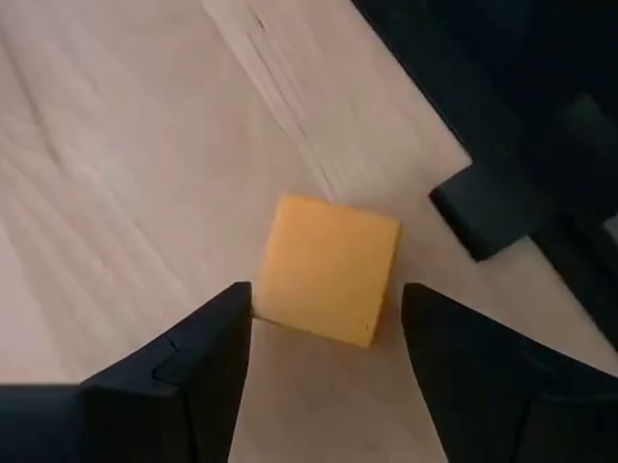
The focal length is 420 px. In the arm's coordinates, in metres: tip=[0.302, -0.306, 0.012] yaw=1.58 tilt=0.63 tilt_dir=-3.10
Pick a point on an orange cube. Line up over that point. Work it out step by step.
Orange cube: pixel (331, 269)
Going straight down, the gripper lands at: (328, 308)
Error right in the image ≈ 0.001 m
Error up in the image ≈ 0.007 m
Image right, in the arm's axes = (cos(yaw), sin(yaw)) = (cos(1.58), sin(1.58)) = (-0.009, 1.000)
Image up, in the arm's axes = (-sin(yaw), cos(yaw)) = (-1.000, -0.009)
Move = error right × image right + error up × image up = 0.001 × (-0.009, 1.000) + 0.007 × (-1.000, -0.009) = (-0.007, 0.001) m
New position = tip + move = (0.302, -0.306) + (-0.007, 0.001) = (0.295, -0.305) m
Length of the move = √((-0.007)² + 0.001²) = 0.007 m
Lined up before moving (within 0.02 m)? 0.007 < 0.02, so yes
